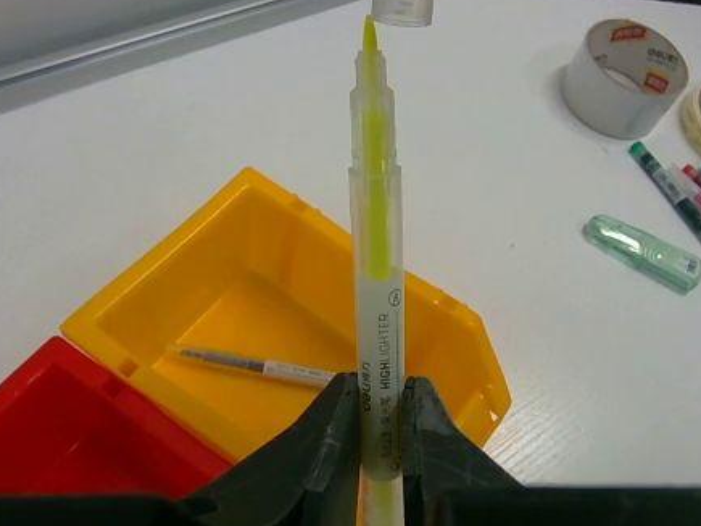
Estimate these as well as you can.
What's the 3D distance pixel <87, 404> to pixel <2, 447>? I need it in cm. From pixel <87, 404> to pixel <2, 447> it is 3.5 cm.
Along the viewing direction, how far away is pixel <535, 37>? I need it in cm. In camera coordinates, pixel <535, 37> has a depth of 52.9 cm.
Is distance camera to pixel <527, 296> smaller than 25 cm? no
